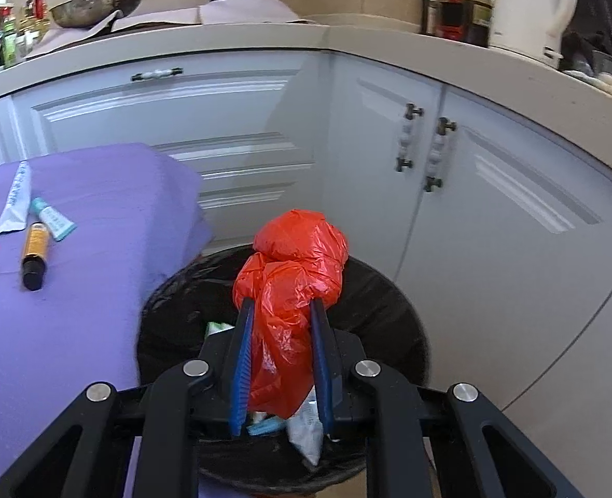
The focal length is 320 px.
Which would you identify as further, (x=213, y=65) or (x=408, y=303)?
(x=213, y=65)

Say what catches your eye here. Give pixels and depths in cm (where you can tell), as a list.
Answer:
- kettle (528, 8)
- amber bottle (35, 251): 18.7 cm
- open black bin (377, 304): 32.4 cm
- red plastic bag (294, 288): 11.9 cm

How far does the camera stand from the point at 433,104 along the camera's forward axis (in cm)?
41.6

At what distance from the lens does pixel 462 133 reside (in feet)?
1.26

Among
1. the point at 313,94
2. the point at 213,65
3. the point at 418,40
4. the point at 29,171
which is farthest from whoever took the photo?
the point at 313,94

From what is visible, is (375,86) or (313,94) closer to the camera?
(375,86)

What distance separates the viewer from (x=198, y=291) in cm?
34.4

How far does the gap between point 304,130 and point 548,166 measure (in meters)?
0.62

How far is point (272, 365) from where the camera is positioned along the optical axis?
105mm

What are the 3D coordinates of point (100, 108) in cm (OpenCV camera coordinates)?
(-46.2, -31.5, 56.4)

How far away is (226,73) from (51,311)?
2.074 feet

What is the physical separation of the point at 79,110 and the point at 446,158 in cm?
75.6

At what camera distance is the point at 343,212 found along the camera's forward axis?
31.83 inches

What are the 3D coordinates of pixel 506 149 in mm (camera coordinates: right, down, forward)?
(246, -115, 319)

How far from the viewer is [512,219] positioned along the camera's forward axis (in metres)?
0.34

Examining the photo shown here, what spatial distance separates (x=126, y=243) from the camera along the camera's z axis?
233 mm

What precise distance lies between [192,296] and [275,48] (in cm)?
58.2

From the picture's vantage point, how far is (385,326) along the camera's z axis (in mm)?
310
